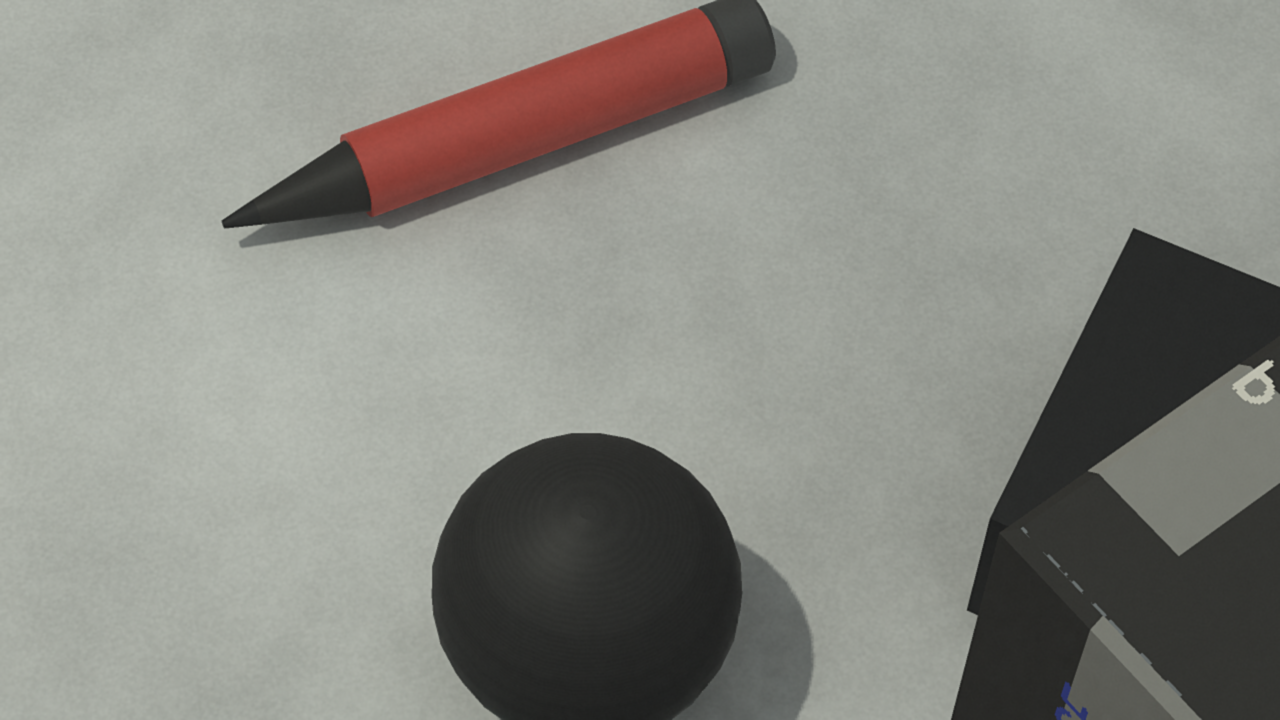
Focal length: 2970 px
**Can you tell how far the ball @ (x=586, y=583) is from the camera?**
36.1 cm

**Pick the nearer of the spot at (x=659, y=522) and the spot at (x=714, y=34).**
the spot at (x=659, y=522)

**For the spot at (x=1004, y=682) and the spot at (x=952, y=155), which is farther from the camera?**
the spot at (x=952, y=155)

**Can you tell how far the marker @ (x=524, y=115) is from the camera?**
43.1 cm

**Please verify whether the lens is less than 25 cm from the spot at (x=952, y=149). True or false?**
false

